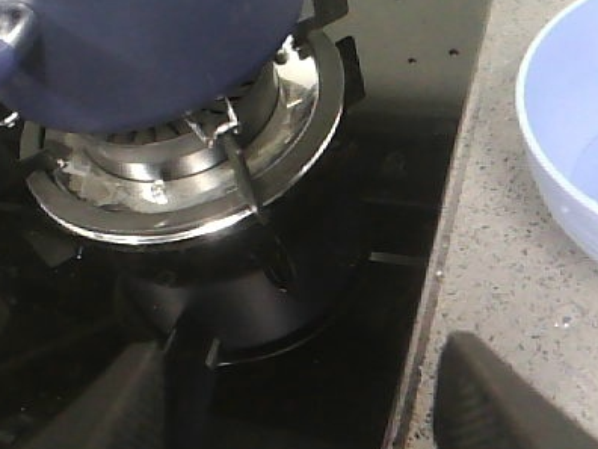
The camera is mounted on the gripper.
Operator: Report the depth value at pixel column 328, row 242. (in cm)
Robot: 33.4 cm
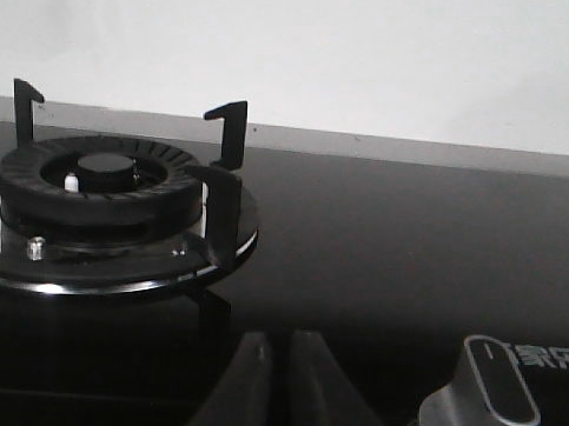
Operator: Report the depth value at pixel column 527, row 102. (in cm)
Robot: 58.8 cm
